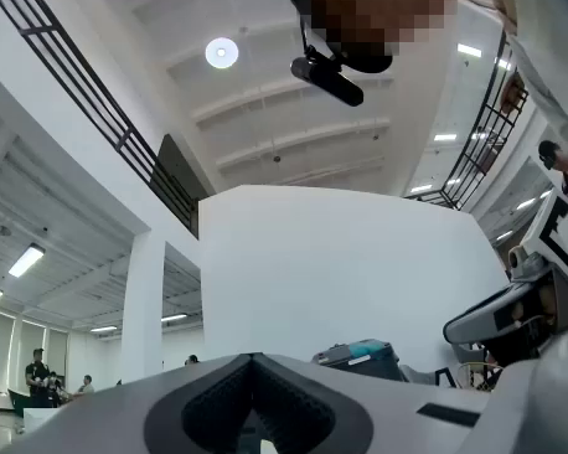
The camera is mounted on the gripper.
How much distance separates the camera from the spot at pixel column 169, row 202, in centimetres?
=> 246.3
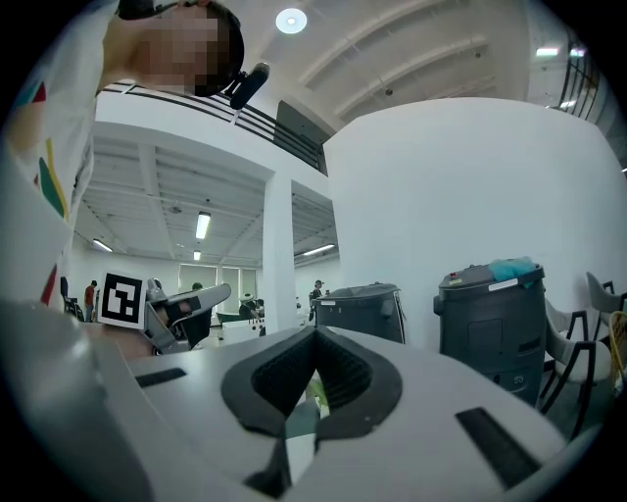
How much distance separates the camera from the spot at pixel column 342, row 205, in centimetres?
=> 203.0
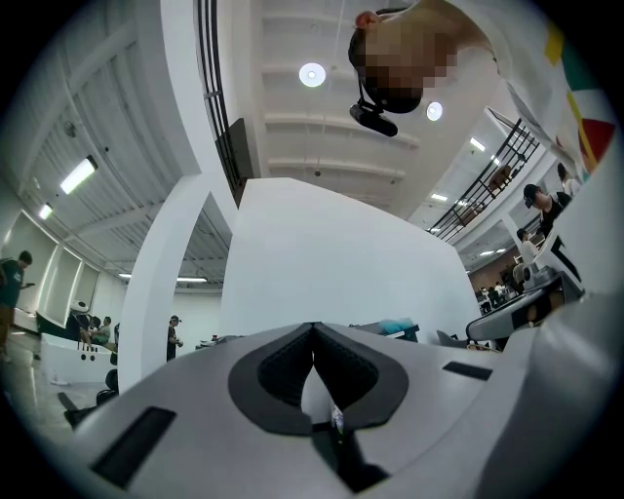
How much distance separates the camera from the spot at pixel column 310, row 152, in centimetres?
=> 470.3
